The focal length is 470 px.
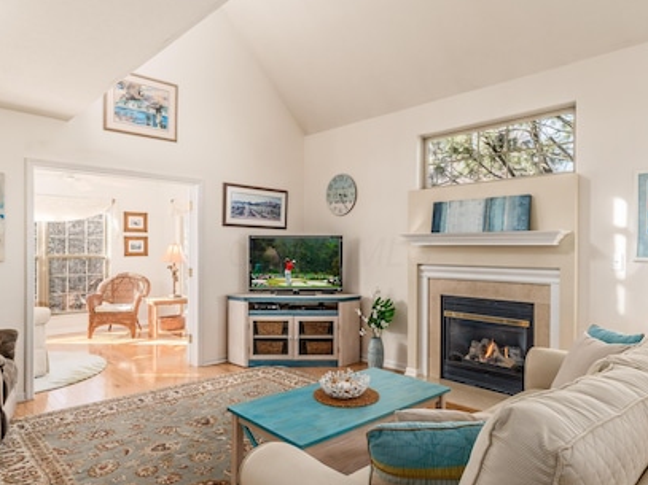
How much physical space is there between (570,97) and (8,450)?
14.8 ft

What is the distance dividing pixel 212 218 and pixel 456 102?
271cm

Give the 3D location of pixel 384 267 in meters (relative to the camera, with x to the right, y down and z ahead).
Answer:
(0.64, 0.27, 4.95)

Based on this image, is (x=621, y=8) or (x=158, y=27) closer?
(x=158, y=27)

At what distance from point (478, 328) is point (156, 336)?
4532 mm

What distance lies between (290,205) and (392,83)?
1.92 meters

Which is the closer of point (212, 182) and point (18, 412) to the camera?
point (18, 412)

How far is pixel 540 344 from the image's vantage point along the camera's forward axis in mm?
3654

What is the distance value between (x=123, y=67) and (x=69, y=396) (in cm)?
269

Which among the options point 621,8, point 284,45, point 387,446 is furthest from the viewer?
point 284,45

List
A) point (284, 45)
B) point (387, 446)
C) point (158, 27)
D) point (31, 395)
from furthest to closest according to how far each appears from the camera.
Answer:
point (284, 45), point (31, 395), point (158, 27), point (387, 446)

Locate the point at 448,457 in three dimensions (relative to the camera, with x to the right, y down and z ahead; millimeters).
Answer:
(279, 483, 1041)

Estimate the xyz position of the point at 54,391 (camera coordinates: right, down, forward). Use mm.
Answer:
(-2287, 1275, 3992)

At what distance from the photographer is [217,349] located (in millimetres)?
5067

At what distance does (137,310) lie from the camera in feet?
21.4

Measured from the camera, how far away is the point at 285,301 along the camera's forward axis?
16.2 ft

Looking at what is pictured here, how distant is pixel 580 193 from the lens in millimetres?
3504

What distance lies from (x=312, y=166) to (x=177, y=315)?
2.96 m

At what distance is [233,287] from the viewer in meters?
5.19

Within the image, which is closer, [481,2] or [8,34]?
[8,34]

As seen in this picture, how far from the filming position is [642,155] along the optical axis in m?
3.21

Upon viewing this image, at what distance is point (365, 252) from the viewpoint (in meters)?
5.15

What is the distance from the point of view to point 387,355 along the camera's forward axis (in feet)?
16.1
